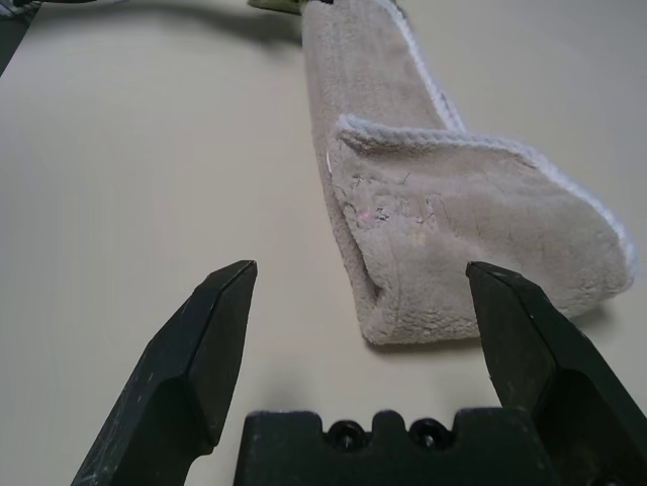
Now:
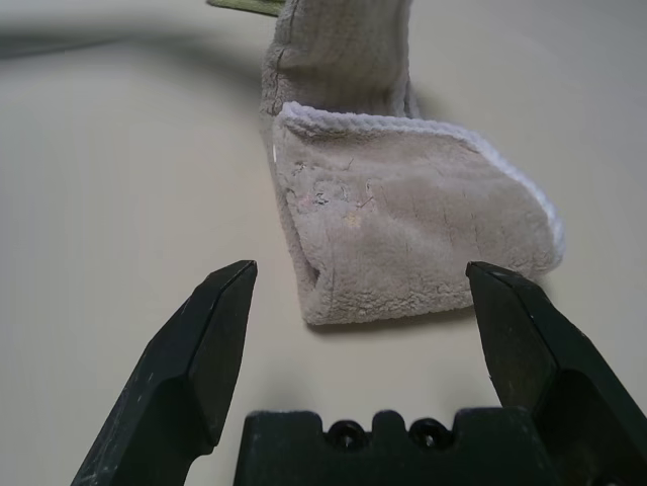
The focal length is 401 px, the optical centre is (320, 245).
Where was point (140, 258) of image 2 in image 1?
[199, 272]
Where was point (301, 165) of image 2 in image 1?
[358, 178]
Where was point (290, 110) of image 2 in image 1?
[346, 123]
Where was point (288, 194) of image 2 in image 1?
[346, 208]
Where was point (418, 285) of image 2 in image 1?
hidden
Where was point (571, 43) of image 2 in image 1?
[621, 50]
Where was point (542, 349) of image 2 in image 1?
on the gripper
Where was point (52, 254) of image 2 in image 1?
[115, 266]
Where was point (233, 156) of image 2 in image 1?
[285, 169]
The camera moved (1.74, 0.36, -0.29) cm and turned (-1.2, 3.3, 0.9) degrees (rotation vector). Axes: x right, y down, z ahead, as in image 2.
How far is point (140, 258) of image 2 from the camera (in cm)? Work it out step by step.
Match in image 1: (199, 272)
Lens distortion: small
Corrected for the turn = (199, 272) rotated by (1.2, -3.3, -0.9) degrees = (174, 266)
Disparity in x = 174 − 140 = 34 px
Pixels from centre = 174 − 320 = -146 px
Depth = (focal length × move right − pixels from centre × move ahead) / disparity = (401 × 1.74 − (-146) × (-0.29)) / 34 = (697.74 − 42.34) / 34 = 655.4 / 34 = 19.3 cm
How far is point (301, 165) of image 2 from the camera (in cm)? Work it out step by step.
Match in image 1: (358, 178)
Lens distortion: small
Corrected for the turn = (358, 178) rotated by (1.2, -3.3, -0.9) degrees = (334, 169)
Disparity in x = 334 − 301 = 33 px
Pixels from centre = 334 − 320 = 14 px
Depth = (focal length × move right − pixels from centre × move ahead) / disparity = (401 × 1.74 − 14 × (-0.29)) / 33 = (697.74 − (-4.06)) / 33 = 701.8 / 33 = 21.3 cm
